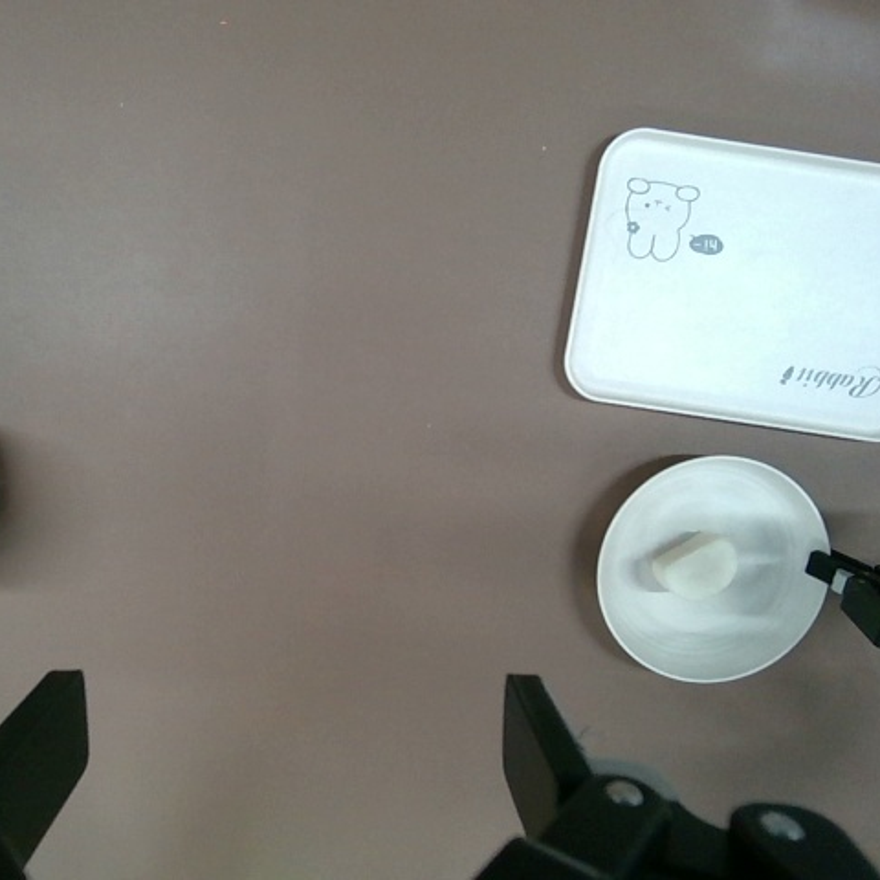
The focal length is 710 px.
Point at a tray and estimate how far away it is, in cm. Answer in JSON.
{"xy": [750, 274], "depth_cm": 58.1}
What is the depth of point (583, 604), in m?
0.624
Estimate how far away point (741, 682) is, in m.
0.634
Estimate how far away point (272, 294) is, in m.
0.587
